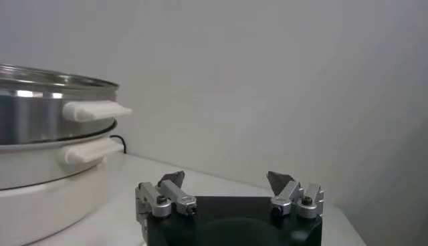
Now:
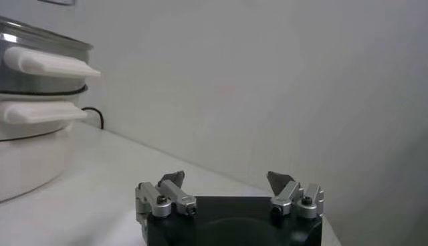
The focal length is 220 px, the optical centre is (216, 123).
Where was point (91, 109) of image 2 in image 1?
[115, 137]
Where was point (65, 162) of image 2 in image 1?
[105, 189]
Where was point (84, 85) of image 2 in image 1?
[114, 121]
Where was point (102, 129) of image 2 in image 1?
[125, 153]
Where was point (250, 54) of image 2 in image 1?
[253, 70]
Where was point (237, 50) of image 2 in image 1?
[241, 68]
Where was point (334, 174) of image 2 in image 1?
[345, 171]
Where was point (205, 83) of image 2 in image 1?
[215, 101]
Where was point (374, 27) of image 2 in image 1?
[363, 33]
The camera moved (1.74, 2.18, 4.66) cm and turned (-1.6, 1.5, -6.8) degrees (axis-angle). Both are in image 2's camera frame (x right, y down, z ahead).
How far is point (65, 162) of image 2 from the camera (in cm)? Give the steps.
Match in image 1: (105, 189)
Lens distortion: small
Corrected for the turn = (105, 189) rotated by (1.6, -1.5, 6.8) degrees = (92, 169)
Shift in x = 92 - 65 = 27 px
Pixels from centre = 92 - 216 = -124 px
Depth = (focal length · move right - pixels from centre · move ahead) / shift = (220 · 1.74 - (-124) · 4.66) / 27 = (382.8 - (-577.84)) / 27 = 960.64 / 27 = 35.6 cm
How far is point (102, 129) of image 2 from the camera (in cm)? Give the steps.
Match in image 1: (125, 153)
Lens distortion: small
Corrected for the turn = (125, 153) rotated by (1.6, -1.5, 6.8) degrees = (116, 136)
Shift in x = 116 - 102 = 14 px
Pixels from centre = 116 - 216 = -100 px
Depth = (focal length · move right - pixels from centre · move ahead) / shift = (220 · 1.74 - (-100) · 4.66) / 14 = (382.8 - (-466)) / 14 = 848.8 / 14 = 60.6 cm
